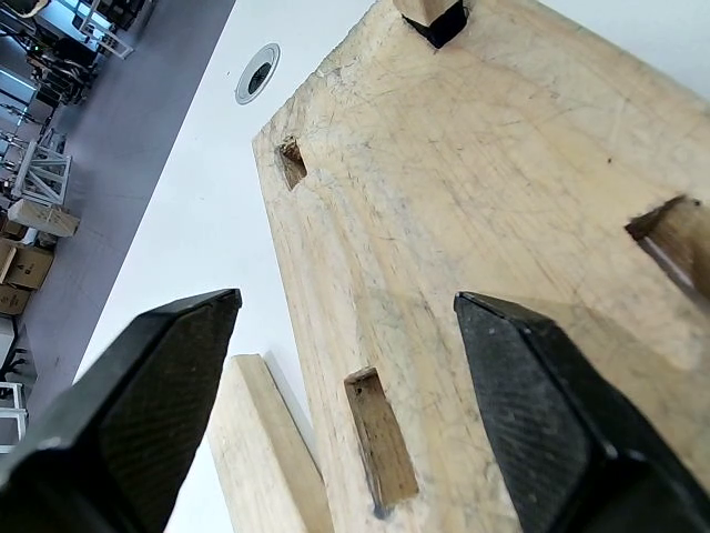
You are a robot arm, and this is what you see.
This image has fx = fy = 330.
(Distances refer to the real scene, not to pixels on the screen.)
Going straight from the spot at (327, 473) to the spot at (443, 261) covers 83 mm.
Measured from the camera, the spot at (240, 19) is 380 mm away.
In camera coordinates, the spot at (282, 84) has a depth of 274 mm.
